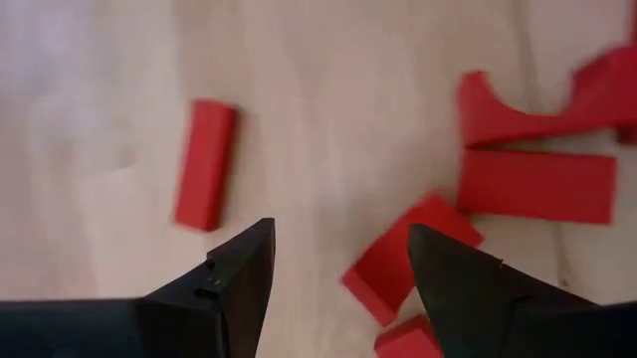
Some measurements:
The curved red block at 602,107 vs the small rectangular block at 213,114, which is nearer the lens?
The curved red block.

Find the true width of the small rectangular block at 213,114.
2.6 centimetres.

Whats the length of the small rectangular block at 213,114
7.4 centimetres.

